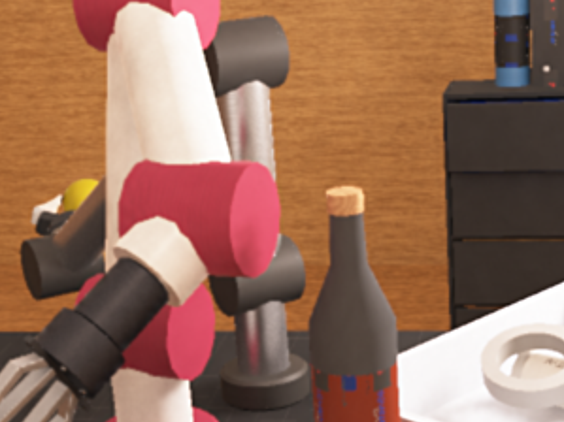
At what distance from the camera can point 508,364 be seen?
4.780 ft

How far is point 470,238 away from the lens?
2866mm

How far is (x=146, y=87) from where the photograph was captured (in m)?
1.162

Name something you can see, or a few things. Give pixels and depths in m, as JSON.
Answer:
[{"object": "bottle", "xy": [355, 383], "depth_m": 1.102}]

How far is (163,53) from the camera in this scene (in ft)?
3.855

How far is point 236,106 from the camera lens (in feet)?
4.425

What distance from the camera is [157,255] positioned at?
106.5 centimetres

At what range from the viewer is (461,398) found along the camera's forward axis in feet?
4.604

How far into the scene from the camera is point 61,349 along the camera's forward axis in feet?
3.386
